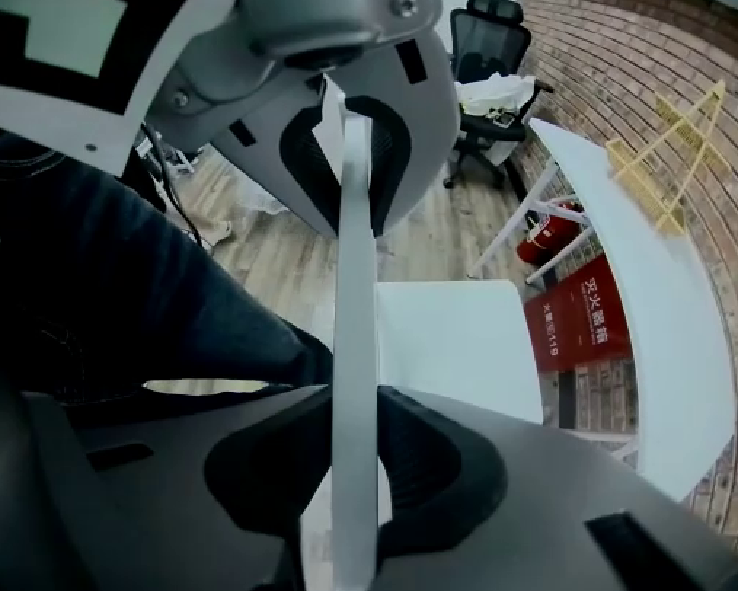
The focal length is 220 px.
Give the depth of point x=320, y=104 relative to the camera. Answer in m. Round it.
0.07
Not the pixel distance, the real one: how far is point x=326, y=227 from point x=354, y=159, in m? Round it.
0.05
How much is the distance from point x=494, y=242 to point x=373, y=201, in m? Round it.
0.82
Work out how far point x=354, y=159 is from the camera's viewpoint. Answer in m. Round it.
0.13
